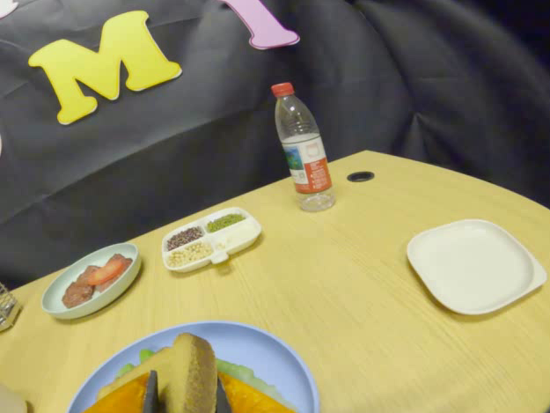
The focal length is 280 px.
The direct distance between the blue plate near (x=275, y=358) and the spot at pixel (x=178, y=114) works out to 68 centimetres.
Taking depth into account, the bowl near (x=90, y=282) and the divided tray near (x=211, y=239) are 23 centimetres apart.
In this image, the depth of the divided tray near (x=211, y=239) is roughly 44 centimetres.
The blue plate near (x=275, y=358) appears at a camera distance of 19 centimetres.
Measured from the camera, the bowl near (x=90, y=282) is 38 centimetres away.
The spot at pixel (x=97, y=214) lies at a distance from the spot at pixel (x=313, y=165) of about 57 centimetres.
